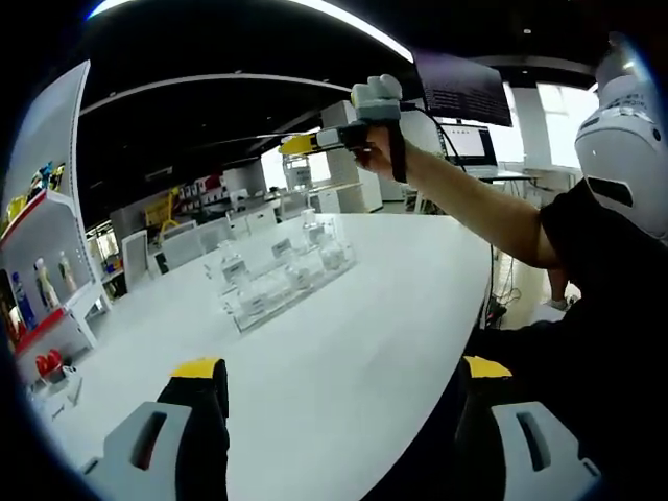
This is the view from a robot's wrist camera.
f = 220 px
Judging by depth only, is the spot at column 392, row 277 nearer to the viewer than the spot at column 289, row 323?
no
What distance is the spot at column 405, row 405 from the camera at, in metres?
0.19 m
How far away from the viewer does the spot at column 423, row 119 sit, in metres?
4.16 m
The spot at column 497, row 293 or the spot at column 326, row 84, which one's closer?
the spot at column 497, row 293
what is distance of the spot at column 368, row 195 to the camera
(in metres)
4.66 m
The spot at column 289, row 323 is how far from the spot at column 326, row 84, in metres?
4.05 m
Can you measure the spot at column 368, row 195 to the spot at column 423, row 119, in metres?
2.31 m
